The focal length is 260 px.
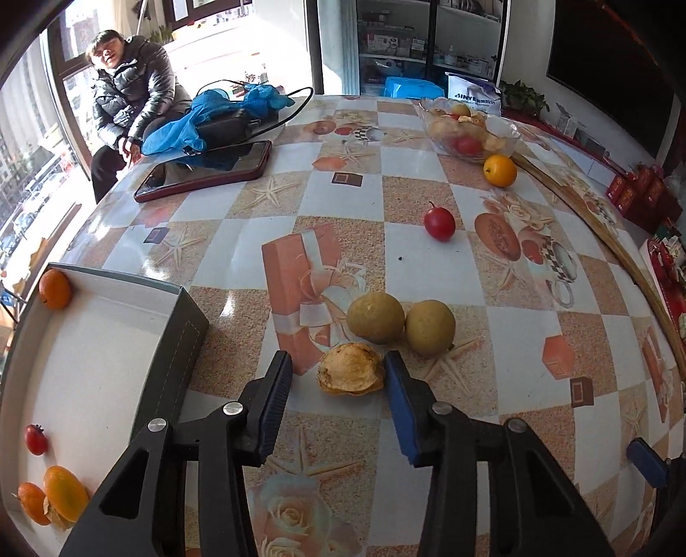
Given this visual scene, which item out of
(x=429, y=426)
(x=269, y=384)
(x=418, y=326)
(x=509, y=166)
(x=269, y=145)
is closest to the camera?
(x=429, y=426)

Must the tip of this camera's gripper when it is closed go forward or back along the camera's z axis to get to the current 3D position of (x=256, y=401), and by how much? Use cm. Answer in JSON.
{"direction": "back", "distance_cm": 4.8}

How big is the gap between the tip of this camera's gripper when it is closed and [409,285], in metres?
0.062

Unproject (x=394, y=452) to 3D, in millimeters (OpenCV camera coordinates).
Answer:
(26, 73, 102)

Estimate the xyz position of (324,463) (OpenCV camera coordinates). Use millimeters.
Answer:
(-6, 77, 100)

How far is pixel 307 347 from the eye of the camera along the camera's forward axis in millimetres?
132

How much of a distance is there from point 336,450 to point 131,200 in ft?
1.069

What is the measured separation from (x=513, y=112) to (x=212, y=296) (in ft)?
7.037

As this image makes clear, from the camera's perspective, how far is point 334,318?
0.463ft

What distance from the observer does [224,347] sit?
0.437 feet

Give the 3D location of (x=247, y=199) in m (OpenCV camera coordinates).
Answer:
(-0.076, -0.080, 0.206)

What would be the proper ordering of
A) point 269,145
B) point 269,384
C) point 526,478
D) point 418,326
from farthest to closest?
point 269,145
point 418,326
point 269,384
point 526,478

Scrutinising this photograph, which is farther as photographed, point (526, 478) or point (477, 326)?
point (477, 326)

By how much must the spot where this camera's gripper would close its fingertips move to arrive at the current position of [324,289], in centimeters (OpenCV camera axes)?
(-0.7, -3.6, 2.1)

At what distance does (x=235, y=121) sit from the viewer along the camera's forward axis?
0.808 ft

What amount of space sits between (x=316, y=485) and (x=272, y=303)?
3.91 inches

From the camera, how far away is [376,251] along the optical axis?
6.57 inches

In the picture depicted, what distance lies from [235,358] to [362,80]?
1.751 m

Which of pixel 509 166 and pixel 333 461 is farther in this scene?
pixel 509 166

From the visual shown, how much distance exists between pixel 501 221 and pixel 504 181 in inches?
2.22

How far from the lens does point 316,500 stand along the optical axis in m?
0.090

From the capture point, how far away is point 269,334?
13.6 cm

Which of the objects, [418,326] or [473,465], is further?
[418,326]

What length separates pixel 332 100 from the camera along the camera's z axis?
1.185ft

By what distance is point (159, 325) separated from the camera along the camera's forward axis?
0.137 metres

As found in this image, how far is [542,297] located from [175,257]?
0.270m

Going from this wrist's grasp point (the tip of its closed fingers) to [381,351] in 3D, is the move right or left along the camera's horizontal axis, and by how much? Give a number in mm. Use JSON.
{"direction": "right", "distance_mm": 23}
